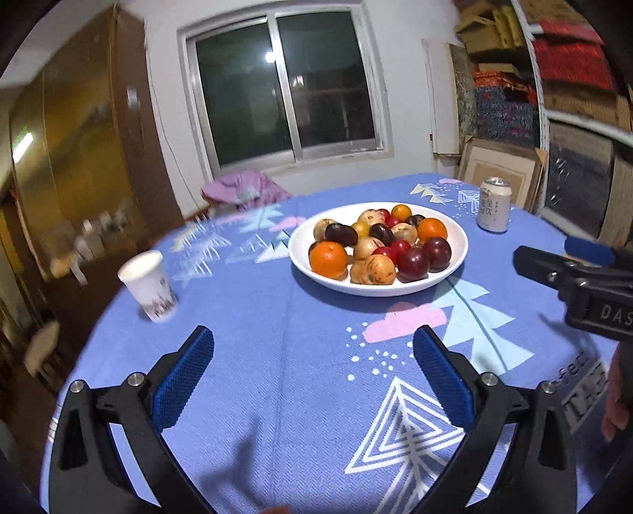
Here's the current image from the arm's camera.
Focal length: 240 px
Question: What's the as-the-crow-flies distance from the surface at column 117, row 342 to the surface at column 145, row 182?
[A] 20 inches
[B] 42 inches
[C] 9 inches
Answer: B

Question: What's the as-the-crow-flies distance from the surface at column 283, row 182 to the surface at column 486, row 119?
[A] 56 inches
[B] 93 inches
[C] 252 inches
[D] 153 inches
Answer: A

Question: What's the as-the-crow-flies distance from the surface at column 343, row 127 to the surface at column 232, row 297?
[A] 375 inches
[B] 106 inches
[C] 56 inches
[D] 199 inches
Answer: C

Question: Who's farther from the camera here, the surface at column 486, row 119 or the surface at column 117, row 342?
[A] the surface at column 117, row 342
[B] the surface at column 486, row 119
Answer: B

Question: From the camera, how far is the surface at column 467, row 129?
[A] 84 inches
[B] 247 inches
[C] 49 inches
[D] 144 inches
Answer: C

